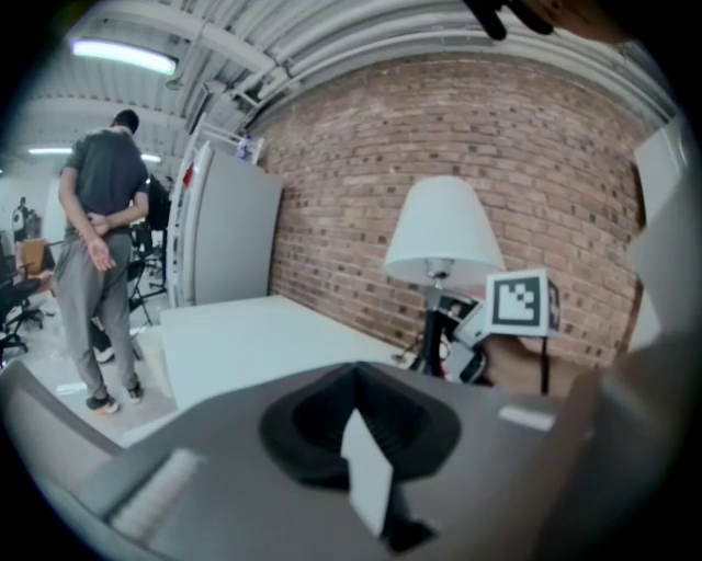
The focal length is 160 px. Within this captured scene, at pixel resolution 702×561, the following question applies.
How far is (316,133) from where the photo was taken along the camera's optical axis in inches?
35.89

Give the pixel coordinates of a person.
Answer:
(100, 231)

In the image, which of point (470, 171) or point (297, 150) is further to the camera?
point (297, 150)

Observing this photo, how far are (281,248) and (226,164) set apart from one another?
626 millimetres

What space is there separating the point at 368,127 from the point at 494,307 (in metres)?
1.057

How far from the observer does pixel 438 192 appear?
0.732 ft

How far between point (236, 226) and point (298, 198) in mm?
431

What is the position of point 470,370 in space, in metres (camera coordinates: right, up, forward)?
(0.148, -0.113, 0.165)

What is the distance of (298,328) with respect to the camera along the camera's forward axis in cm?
59.9

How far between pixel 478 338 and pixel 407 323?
0.564 m

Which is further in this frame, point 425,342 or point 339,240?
point 339,240

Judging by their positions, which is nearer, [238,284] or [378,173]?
[378,173]

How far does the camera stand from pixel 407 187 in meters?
0.657

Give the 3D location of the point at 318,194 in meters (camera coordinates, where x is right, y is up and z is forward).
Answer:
(-0.198, 0.516, 0.914)

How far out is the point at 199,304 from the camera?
0.724m

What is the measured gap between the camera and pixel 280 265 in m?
1.125

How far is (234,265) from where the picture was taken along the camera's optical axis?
34.41 inches

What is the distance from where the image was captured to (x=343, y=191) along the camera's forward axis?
82.3 centimetres
